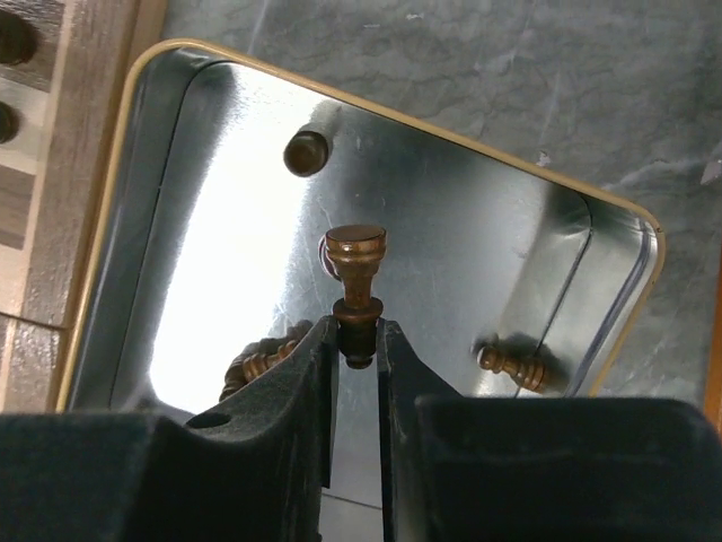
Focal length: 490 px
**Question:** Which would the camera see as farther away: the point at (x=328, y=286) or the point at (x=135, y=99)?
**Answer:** the point at (x=328, y=286)

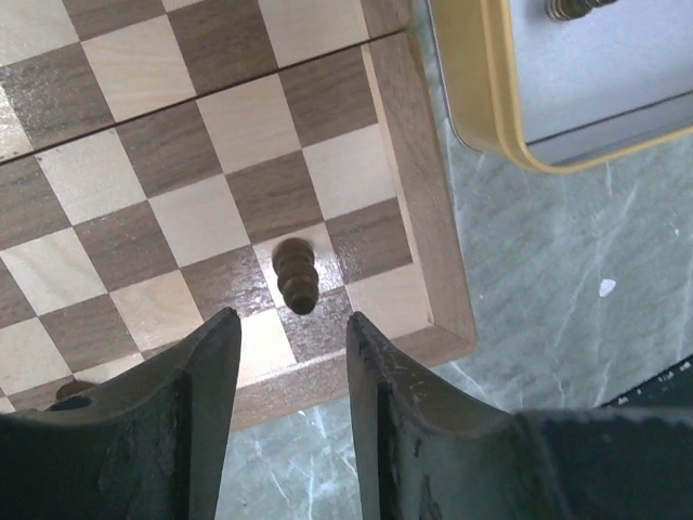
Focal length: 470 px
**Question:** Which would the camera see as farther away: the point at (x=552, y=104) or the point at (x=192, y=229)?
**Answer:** the point at (x=552, y=104)

